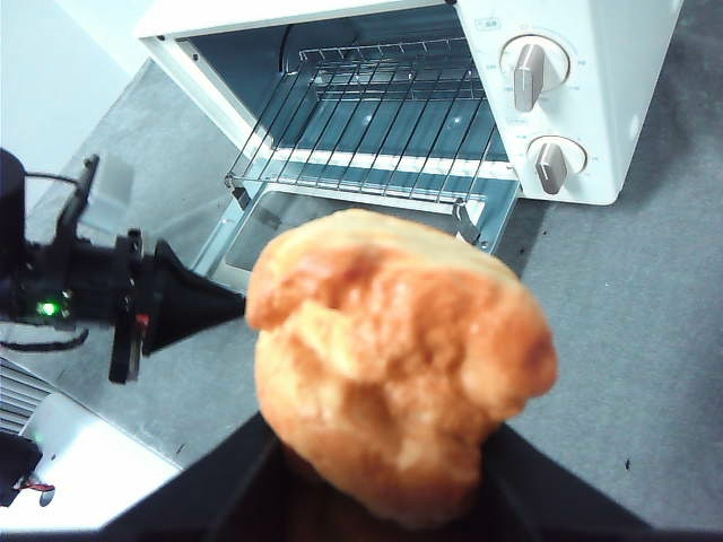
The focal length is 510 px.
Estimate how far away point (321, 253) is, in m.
0.081
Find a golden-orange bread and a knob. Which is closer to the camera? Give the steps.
Golden-orange bread: at (402, 343), depth ≈ 7.5 cm
Knob: at (533, 61), depth ≈ 25.6 cm
Depths: 7.5 < 25.6
Closer: golden-orange bread
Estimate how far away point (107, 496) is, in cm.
45.1
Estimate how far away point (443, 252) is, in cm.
9.1
